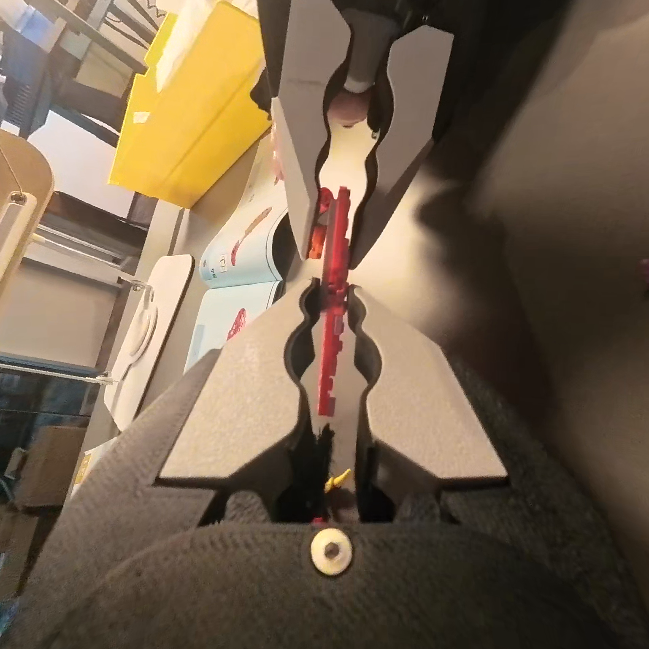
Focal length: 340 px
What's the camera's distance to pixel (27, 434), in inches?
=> 147.8
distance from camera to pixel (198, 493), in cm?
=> 6.3
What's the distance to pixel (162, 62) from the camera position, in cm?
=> 40.1
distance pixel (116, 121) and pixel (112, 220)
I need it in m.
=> 0.698
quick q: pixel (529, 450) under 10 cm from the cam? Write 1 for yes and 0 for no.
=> 1
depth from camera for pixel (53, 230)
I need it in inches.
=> 148.8
